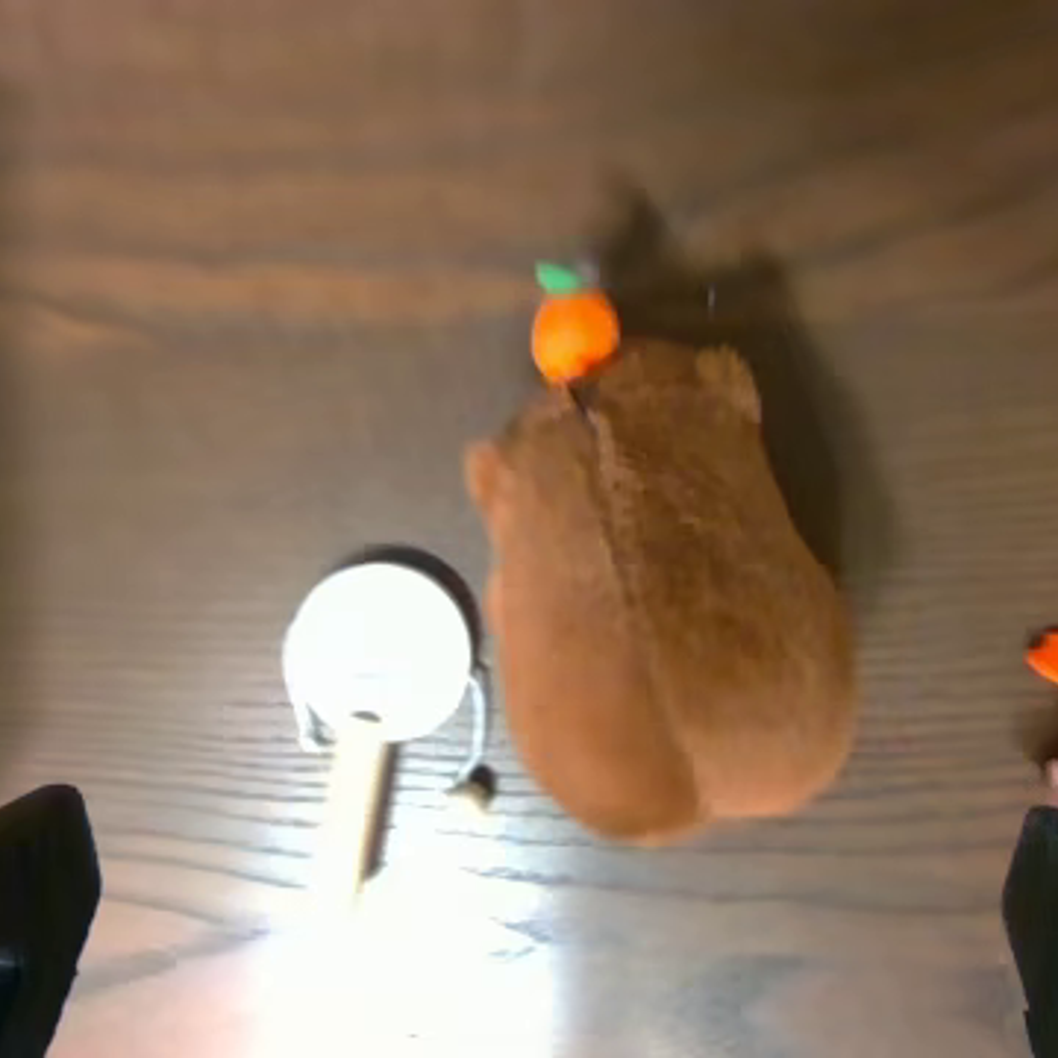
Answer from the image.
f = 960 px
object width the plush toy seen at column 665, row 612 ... 6.8 centimeters.
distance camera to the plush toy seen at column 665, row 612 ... 19.5 centimeters.
